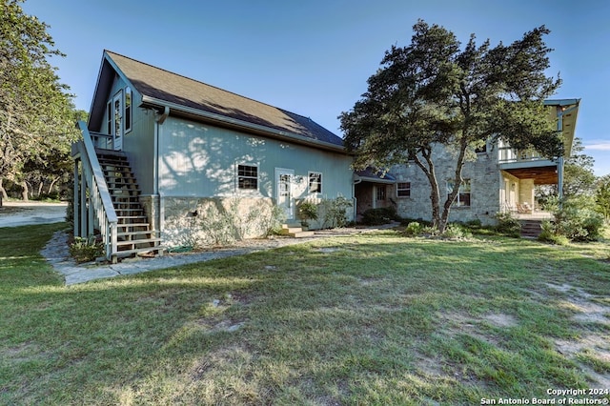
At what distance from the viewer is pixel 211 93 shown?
36.2ft

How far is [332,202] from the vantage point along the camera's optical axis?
42.5 feet

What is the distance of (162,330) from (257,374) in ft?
4.63

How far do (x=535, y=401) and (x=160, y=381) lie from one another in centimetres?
282

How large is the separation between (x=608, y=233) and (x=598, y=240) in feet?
10.0

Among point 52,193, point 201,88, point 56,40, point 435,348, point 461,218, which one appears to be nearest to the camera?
point 435,348

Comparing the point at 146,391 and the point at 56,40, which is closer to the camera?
the point at 146,391

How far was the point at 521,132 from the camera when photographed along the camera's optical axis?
8445 mm

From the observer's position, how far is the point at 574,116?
12648 millimetres

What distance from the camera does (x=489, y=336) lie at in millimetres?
2930

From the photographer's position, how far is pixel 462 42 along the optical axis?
894 cm

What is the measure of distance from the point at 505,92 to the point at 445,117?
1.88m

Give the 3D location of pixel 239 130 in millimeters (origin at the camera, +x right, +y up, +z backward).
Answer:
(-2240, 2502, -9531)

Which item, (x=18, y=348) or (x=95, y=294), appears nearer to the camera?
(x=18, y=348)

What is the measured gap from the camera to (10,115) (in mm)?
7465

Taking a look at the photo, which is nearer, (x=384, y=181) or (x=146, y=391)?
(x=146, y=391)

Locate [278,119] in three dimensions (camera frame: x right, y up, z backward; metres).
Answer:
(-1.18, 3.76, -12.53)

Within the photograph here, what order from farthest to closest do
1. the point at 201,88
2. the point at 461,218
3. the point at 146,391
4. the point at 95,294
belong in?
the point at 461,218, the point at 201,88, the point at 95,294, the point at 146,391

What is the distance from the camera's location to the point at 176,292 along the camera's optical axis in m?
4.32

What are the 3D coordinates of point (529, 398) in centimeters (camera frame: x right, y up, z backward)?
(164, -144, -204)

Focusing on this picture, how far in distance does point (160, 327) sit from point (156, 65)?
1114 centimetres

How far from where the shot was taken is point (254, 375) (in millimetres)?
2277

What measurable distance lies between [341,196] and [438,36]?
724 centimetres
